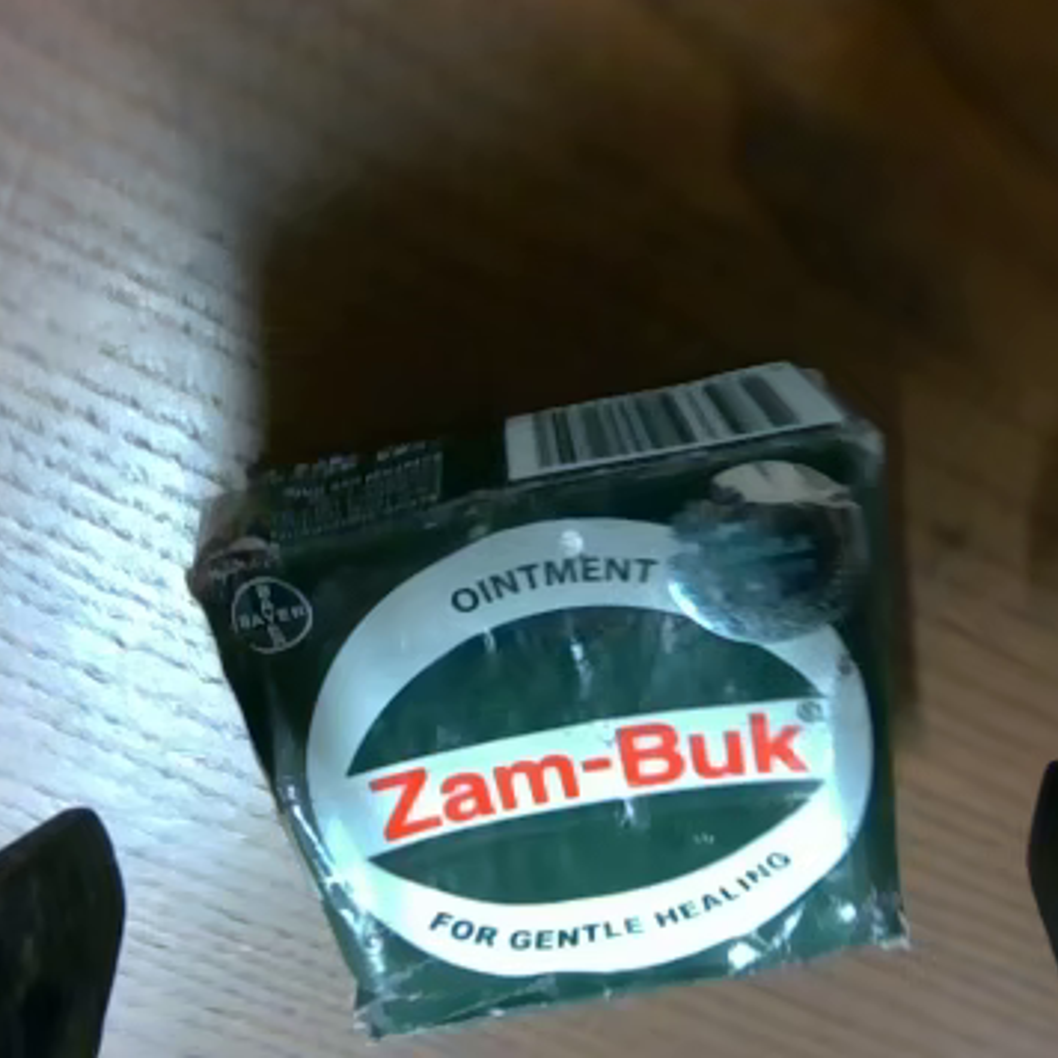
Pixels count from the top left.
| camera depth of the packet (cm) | 8.6 |
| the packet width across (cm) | 5.9 |
